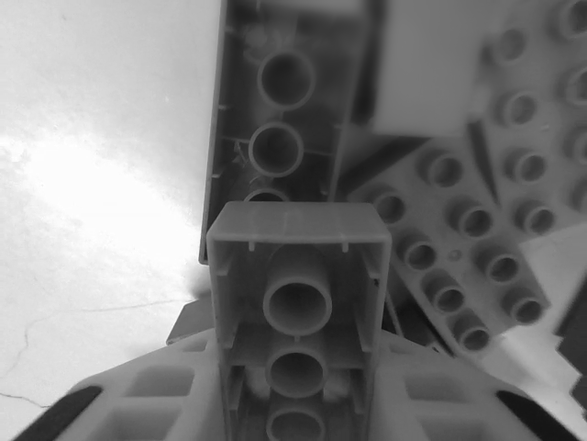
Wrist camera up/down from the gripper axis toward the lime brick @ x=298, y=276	up
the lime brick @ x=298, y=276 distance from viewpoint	64 mm
